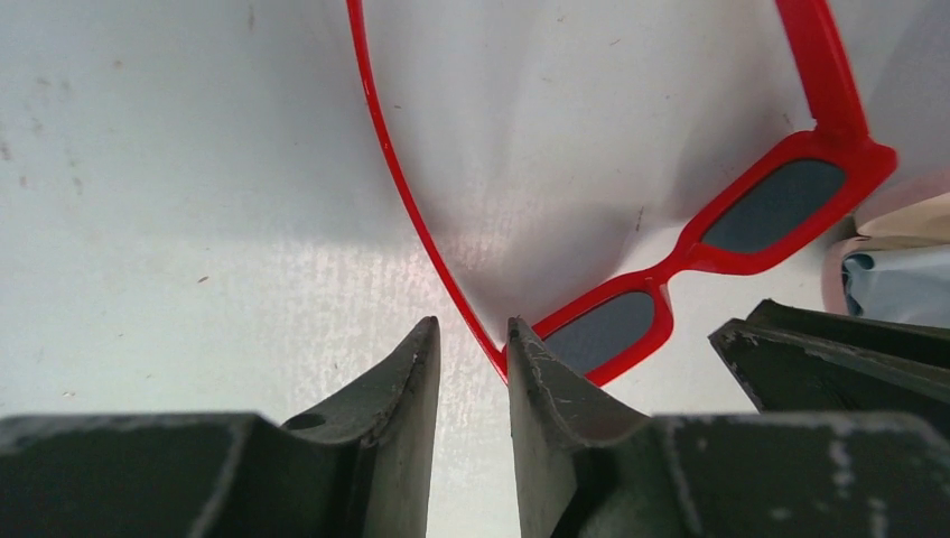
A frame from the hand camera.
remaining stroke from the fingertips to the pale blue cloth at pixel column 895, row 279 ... 6 centimetres
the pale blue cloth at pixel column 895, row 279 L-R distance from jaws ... Right by 20 centimetres
